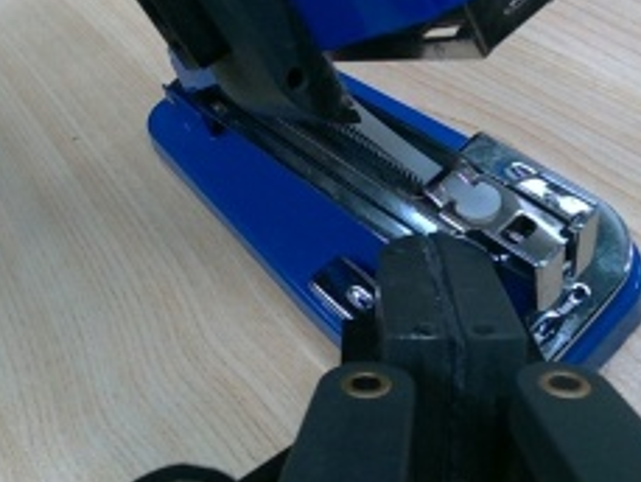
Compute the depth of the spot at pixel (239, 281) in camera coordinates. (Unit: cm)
~15.0 centimetres
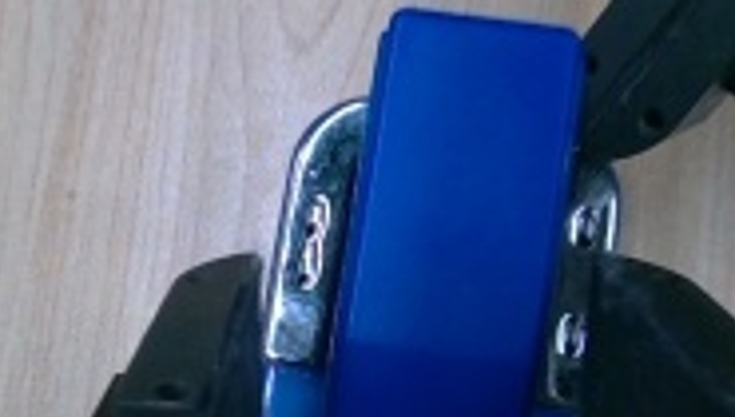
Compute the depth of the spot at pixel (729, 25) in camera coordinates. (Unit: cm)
~10.8 centimetres
